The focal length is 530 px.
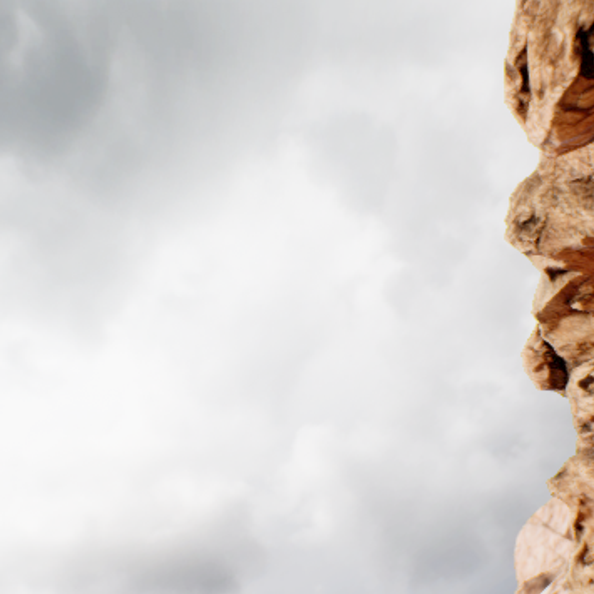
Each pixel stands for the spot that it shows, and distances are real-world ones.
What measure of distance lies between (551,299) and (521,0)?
47.2ft

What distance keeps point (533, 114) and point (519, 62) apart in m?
2.21

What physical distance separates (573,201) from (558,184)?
3.49 feet

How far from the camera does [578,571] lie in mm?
39597

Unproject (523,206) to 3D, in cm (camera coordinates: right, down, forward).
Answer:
(942, -369, 2463)

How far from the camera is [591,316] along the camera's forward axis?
91.4ft

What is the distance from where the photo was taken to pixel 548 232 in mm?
23131

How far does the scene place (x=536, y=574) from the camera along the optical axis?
257ft

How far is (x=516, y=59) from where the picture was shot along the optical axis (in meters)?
16.7

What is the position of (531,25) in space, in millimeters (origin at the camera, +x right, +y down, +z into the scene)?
(6171, -7228, 16000)

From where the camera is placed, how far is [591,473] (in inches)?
1349

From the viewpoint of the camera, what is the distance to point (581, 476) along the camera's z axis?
3519 cm

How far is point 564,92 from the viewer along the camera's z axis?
14.2 metres

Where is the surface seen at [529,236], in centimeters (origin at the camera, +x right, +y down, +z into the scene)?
(949, -235, 2400)

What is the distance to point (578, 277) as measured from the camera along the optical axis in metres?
25.3

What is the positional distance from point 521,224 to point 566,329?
26.4 ft

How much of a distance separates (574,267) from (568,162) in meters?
6.12
